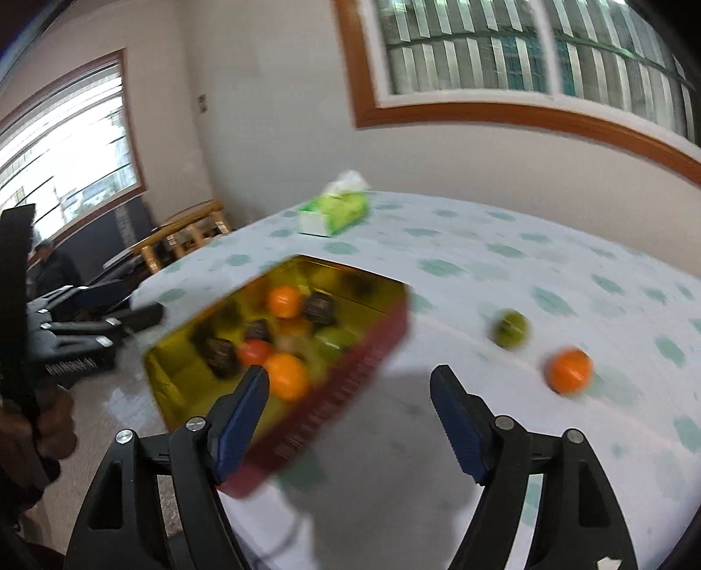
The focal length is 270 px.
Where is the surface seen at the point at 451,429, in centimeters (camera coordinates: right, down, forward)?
(3.7, 4.7, 8.4)

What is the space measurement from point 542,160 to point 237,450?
86.7cm

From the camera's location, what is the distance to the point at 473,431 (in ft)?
0.229

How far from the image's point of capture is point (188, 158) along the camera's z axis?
2.142m

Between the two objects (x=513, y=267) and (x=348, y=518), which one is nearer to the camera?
(x=348, y=518)

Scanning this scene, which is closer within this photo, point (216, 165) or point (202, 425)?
point (202, 425)

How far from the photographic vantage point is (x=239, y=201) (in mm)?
2068

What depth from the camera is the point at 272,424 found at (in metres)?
0.147

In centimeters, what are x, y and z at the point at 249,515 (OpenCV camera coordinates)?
(-7.0, 15.3, 13.4)

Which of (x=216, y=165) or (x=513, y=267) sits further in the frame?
(x=216, y=165)

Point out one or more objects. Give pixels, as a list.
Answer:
- bench (186, 229)

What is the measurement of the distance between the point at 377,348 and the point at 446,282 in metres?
0.169

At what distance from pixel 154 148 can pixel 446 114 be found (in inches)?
106.00

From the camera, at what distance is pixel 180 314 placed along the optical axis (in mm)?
364

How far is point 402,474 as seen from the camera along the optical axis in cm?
15.4

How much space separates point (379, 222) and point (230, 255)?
0.322 meters

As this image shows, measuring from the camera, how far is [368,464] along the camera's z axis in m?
0.163

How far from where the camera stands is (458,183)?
2.568 feet
